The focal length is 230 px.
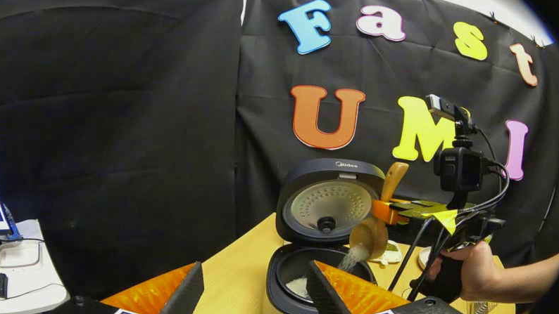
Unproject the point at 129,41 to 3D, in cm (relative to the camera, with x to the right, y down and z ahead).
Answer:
(-49.8, -46.9, 54.9)

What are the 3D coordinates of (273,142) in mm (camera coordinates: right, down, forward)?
(-25, -68, 944)

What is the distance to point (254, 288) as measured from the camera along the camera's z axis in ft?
1.480

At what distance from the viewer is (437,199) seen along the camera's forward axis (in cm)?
72.2

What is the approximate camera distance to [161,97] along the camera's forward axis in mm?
711

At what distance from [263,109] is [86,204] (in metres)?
0.821

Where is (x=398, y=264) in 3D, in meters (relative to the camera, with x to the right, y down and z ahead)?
(0.395, 0.382, 0.573)

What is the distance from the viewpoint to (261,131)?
953mm

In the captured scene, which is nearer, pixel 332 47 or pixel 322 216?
pixel 322 216

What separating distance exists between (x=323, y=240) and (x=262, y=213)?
60.4 cm

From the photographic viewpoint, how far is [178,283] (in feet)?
0.326

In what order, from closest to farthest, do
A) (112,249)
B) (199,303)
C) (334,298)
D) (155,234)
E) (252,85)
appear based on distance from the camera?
(334,298) < (199,303) < (112,249) < (155,234) < (252,85)

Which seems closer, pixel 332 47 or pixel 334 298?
pixel 334 298

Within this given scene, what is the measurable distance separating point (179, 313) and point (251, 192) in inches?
37.70

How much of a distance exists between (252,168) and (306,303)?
30.45 inches

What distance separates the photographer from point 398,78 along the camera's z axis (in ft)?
2.469

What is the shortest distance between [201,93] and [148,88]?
22.5cm

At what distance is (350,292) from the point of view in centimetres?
9.5

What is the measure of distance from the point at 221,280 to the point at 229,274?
0.034 metres

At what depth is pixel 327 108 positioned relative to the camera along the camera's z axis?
2.819 ft

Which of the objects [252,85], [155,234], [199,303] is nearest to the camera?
[199,303]

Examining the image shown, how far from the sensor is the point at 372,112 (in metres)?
0.801

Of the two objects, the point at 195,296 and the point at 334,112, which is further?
the point at 334,112
